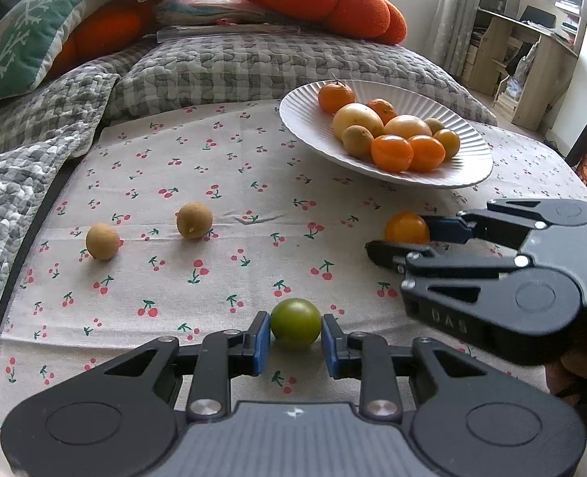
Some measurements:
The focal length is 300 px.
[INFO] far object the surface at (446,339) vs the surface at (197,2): the surface at (197,2)
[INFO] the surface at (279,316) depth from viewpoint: 14.5 cm
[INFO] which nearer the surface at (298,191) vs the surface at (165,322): the surface at (165,322)
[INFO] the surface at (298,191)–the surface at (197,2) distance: 51.3 cm
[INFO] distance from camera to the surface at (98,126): 31.8 cm
